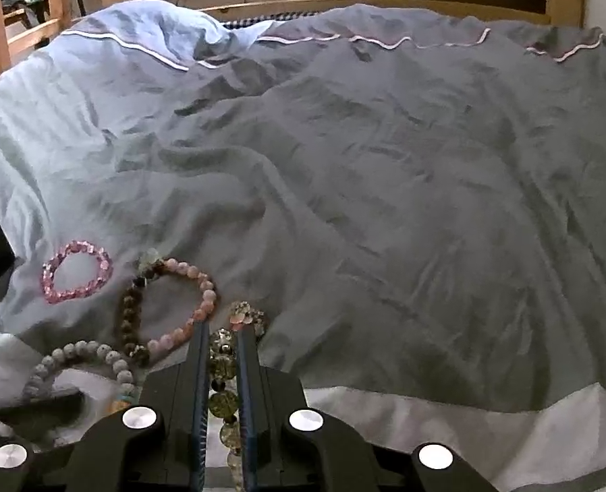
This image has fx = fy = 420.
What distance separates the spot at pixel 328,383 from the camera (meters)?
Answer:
0.183
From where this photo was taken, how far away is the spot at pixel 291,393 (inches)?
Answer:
3.6
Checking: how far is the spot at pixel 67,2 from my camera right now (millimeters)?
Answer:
754
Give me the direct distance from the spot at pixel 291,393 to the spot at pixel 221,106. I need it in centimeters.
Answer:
38.5
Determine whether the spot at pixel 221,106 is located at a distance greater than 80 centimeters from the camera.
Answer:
No.
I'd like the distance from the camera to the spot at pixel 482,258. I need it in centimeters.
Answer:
24.0
